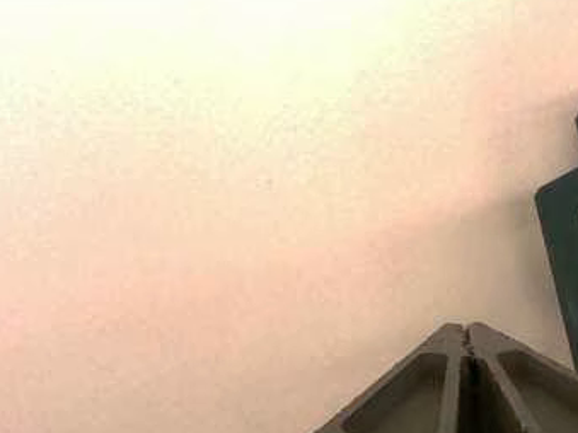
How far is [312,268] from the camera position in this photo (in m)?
0.39

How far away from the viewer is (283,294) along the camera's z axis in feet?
1.29

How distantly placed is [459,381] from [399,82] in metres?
0.30

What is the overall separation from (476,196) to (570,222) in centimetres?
7.9

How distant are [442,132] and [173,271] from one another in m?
0.16

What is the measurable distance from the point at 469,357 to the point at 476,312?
0.849ft

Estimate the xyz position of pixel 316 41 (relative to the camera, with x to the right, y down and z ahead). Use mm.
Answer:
(17, -95, 408)

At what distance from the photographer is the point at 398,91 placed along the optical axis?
395mm

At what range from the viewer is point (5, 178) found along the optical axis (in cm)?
43.8

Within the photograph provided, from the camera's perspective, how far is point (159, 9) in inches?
16.97

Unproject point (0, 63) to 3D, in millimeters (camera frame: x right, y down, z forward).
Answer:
(-158, -86, 448)

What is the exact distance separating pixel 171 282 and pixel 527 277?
188mm

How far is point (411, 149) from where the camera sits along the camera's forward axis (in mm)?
389

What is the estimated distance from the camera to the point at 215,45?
1.381 ft

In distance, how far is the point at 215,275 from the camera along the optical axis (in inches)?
15.92

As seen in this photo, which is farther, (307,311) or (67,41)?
(67,41)

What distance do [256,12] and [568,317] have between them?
0.776 feet

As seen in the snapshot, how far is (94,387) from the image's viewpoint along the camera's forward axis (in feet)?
1.35

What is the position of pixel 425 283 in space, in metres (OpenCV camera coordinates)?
(0.072, 0.035, 0.378)

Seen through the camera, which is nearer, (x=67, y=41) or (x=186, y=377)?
(x=186, y=377)

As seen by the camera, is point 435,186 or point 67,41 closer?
point 435,186
